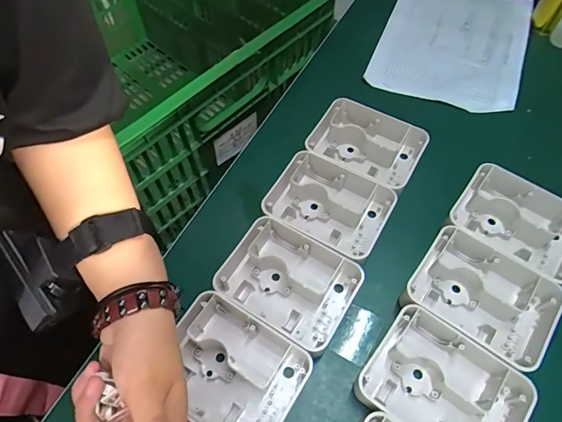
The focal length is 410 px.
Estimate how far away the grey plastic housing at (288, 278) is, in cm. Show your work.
Edge pixels: (237, 245), (343, 316)
Physical size ~ 13.2 cm
Size in the image = sqrt((343 - 237)**2 + (316 - 245)**2) = 128 px
Depth = focal length * physical size / size in the image = 410 * 13.2 / 128 = 42.3 cm
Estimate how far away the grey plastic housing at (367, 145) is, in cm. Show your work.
Edge pixels: (320, 120), (416, 165)
Physical size ~ 13.1 cm
Size in the image = sqrt((416 - 320)**2 + (165 - 120)**2) = 106 px
Depth = focal length * physical size / size in the image = 410 * 13.1 / 106 = 50.7 cm
